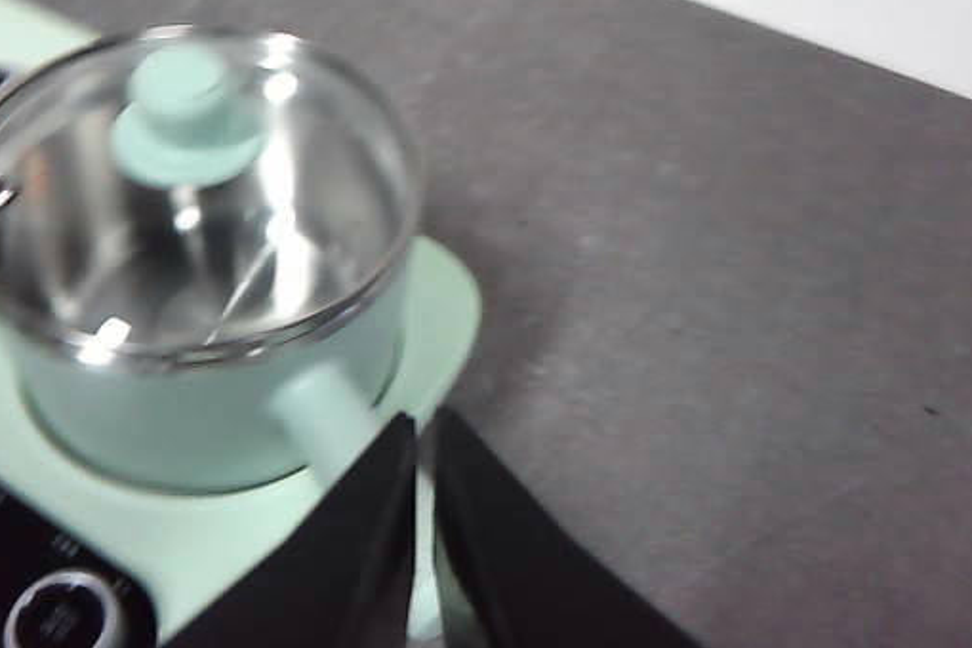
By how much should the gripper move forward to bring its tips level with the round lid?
Measured along the approach axis, the fingertips are short of the round lid by 20.5 centimetres.
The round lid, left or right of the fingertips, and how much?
Relative to the jaws, the side-to-side position of the round lid is 10.5 centimetres to the left.
